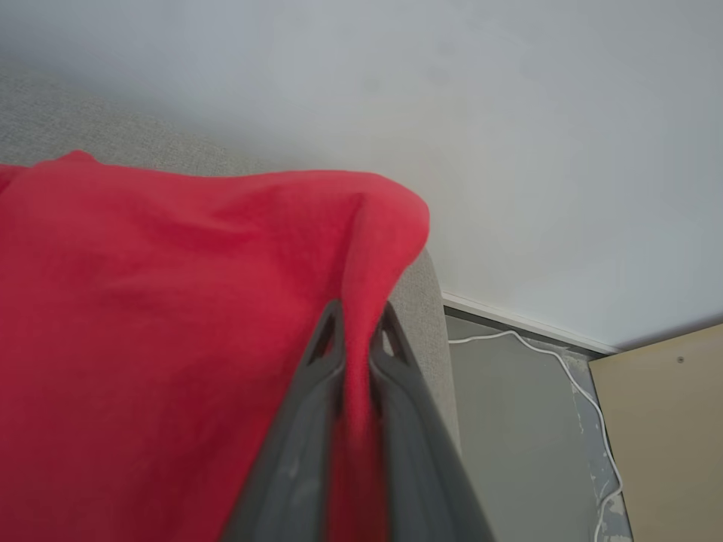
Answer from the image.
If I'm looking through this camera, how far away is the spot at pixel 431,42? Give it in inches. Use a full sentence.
The spot at pixel 431,42 sits 14.5 in from the camera.
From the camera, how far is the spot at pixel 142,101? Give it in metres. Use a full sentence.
From the viewpoint of this photo, the spot at pixel 142,101 is 0.424 m away.
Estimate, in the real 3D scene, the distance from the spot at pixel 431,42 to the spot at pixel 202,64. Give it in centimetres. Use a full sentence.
The straight-line distance between the spot at pixel 431,42 and the spot at pixel 202,64 is 24.0 cm.
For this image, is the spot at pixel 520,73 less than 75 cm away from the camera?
Yes
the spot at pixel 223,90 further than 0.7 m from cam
No
